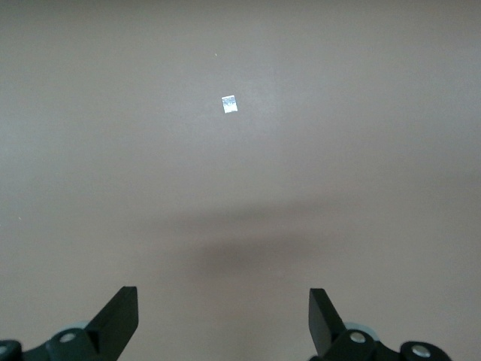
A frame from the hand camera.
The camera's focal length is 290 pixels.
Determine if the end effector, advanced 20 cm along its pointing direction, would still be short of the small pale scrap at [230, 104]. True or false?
True

